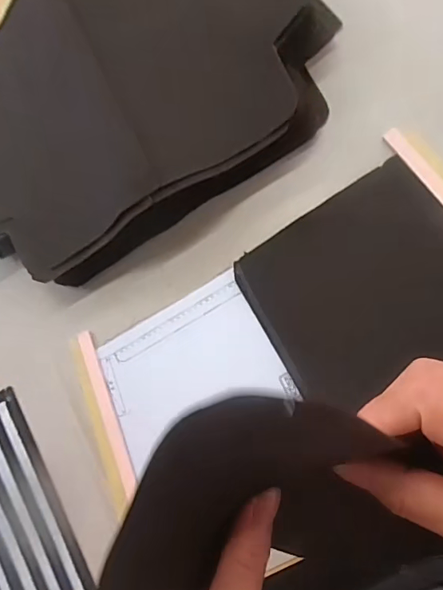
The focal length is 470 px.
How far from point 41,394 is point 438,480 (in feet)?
0.966

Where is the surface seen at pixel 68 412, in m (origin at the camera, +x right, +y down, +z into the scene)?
(-0.112, 0.092, 0.361)

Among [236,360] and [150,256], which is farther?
[150,256]

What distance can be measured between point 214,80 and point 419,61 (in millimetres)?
135

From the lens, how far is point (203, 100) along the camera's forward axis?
33.4 centimetres

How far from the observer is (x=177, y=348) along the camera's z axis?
340 millimetres

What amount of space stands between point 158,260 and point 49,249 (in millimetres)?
73

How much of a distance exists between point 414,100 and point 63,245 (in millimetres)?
256

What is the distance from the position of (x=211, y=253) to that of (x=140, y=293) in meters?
0.060

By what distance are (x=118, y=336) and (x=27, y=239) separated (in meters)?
0.090

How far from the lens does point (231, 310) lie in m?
0.334

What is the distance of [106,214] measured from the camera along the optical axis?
34.2 cm

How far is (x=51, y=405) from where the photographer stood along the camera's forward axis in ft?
1.193

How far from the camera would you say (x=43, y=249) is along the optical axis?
0.362 metres

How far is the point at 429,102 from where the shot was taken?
321mm

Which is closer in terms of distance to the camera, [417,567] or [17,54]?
[417,567]

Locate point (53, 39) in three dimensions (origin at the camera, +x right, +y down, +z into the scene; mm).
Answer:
(-103, -158, 360)

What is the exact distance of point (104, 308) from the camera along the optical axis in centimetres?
36.5

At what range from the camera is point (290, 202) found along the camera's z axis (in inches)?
13.14

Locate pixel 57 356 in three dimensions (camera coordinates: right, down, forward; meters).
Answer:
(-0.118, 0.050, 0.366)
